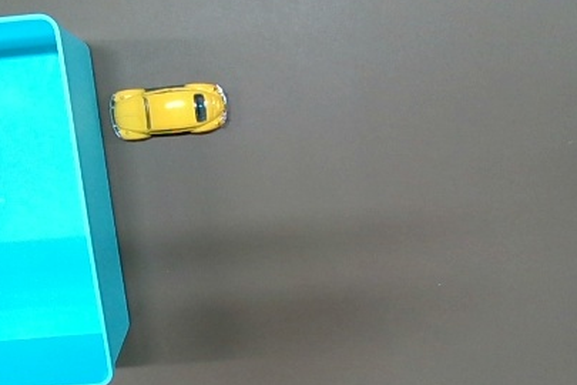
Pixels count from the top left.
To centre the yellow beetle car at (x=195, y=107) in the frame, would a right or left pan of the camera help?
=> left
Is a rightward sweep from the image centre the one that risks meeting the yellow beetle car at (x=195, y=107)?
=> no
